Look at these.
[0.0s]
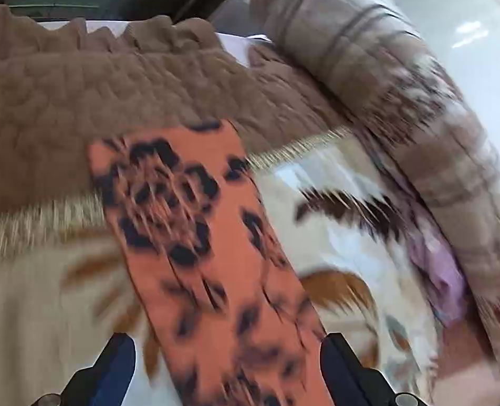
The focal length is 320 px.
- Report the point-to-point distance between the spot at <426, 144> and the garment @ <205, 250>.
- around 11.7 inches
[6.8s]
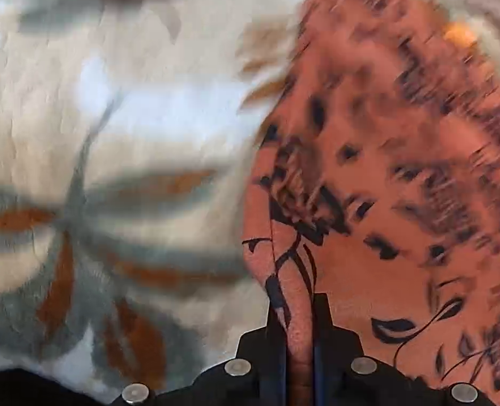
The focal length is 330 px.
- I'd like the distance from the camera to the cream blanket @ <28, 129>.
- around 5.2 inches
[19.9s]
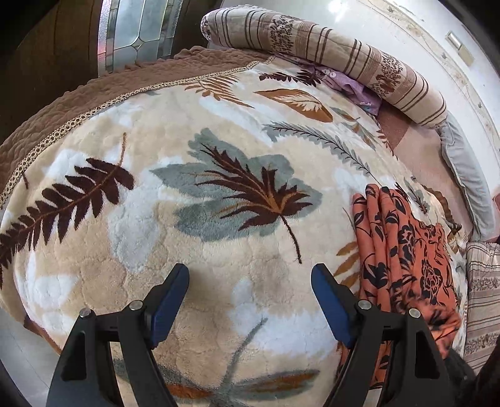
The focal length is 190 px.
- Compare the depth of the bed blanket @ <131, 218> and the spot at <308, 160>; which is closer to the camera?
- the bed blanket @ <131, 218>
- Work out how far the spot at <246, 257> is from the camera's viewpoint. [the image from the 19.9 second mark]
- around 5.5 inches
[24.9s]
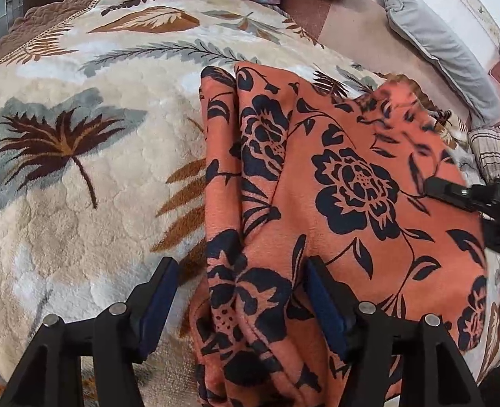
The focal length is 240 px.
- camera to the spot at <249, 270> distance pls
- around 3.7 inches
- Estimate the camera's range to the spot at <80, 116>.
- around 5.8 inches
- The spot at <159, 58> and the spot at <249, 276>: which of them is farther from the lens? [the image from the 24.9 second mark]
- the spot at <159, 58>
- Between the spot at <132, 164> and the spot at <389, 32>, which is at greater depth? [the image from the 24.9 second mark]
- the spot at <389, 32>
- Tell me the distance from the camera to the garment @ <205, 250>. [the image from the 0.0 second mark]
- around 6.4 inches
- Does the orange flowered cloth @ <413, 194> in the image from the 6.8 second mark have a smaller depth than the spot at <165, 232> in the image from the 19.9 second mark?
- no
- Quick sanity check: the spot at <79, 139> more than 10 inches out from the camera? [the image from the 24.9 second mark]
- no
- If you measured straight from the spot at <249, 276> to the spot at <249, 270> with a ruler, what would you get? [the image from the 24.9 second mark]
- around 0.1 inches
